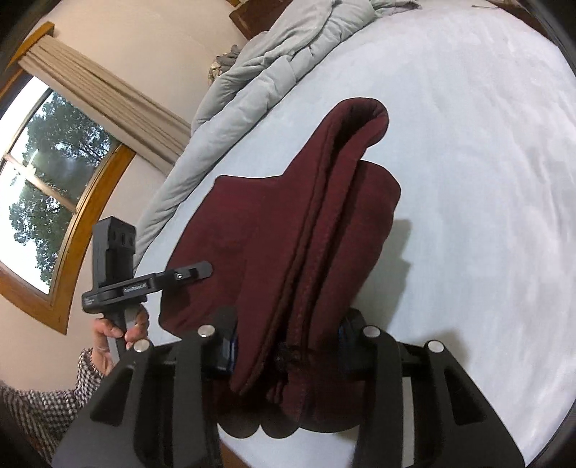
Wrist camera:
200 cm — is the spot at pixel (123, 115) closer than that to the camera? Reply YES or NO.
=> YES
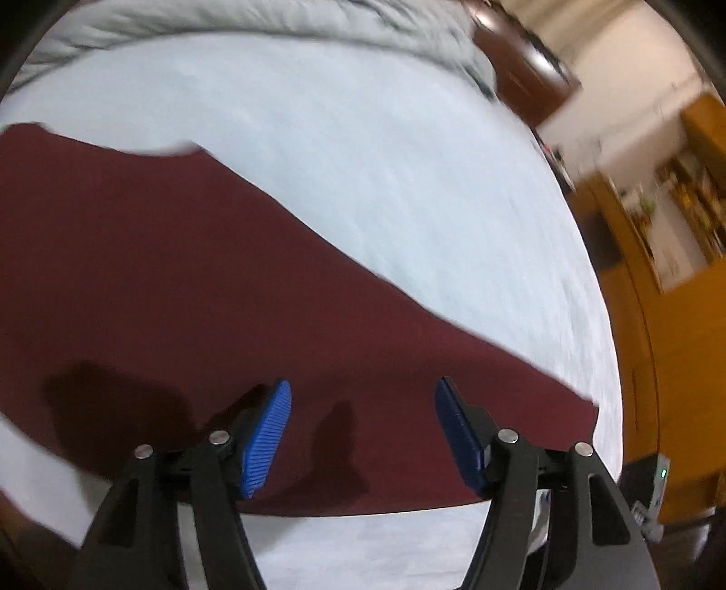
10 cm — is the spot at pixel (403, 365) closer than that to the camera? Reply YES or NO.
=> NO
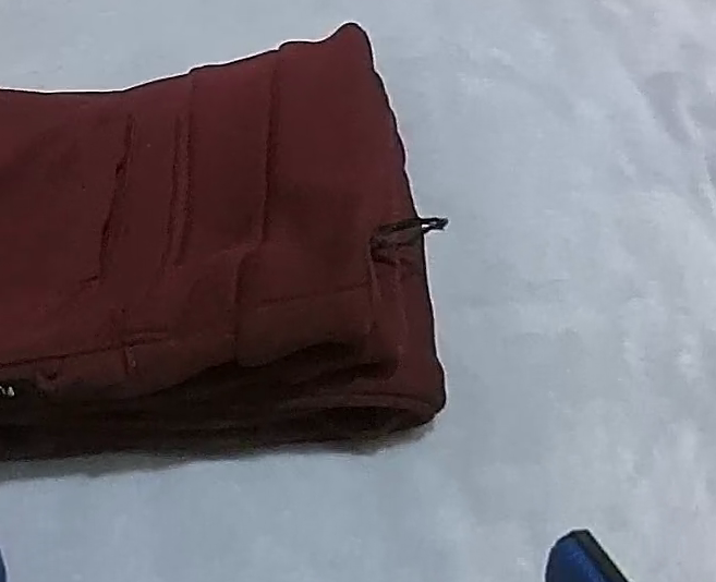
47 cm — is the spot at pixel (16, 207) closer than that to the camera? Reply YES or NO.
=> YES
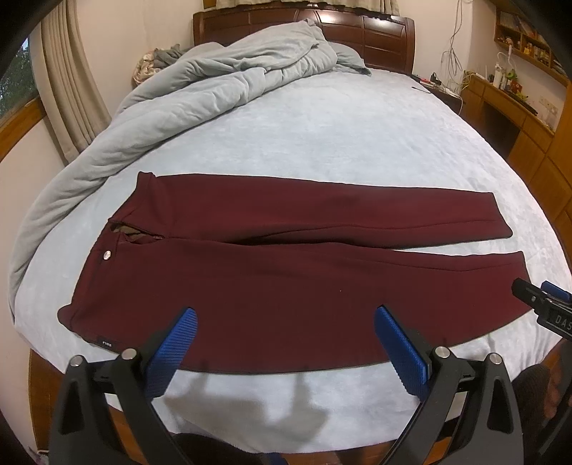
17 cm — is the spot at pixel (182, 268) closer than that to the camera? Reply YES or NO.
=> NO
